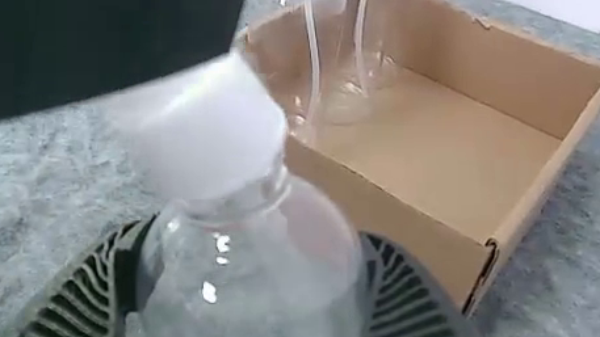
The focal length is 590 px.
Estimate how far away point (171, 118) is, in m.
0.088
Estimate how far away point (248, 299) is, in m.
0.109
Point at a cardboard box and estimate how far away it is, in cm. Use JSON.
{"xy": [450, 171], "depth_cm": 29.9}
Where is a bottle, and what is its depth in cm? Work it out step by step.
Position in the image: (252, 279)
Endpoints: (140, 254), (356, 234)
Size in the image = sqrt((356 - 140)**2 + (254 - 234)**2) = 217 px
Real size ~ 4.4 cm
Distance from the camera = focal length * real size / size in the image = 590 * 4.4 / 217 = 12.0 cm
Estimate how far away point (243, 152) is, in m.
0.098
